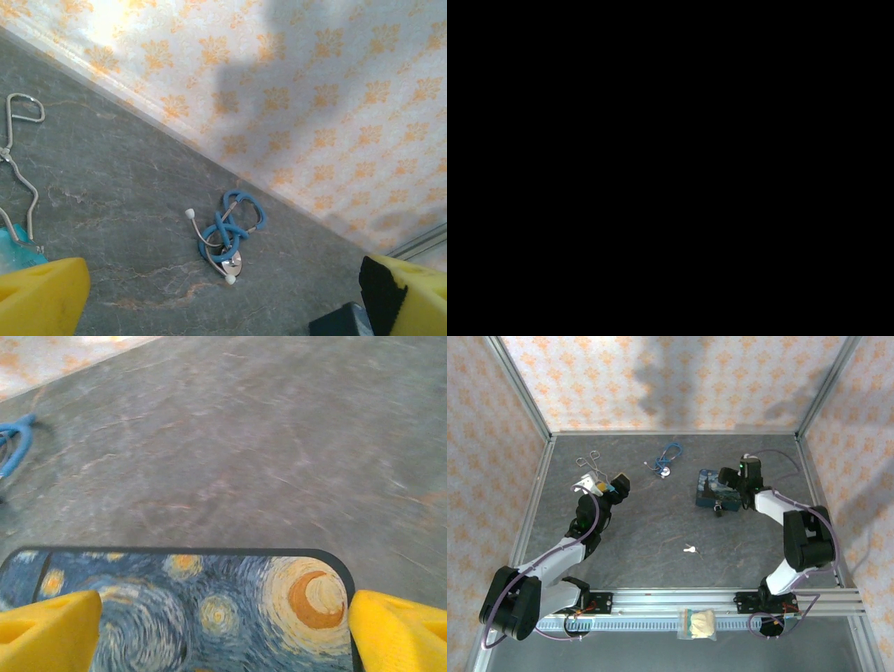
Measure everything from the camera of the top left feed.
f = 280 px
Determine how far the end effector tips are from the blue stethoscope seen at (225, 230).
Approximately 28.3 centimetres
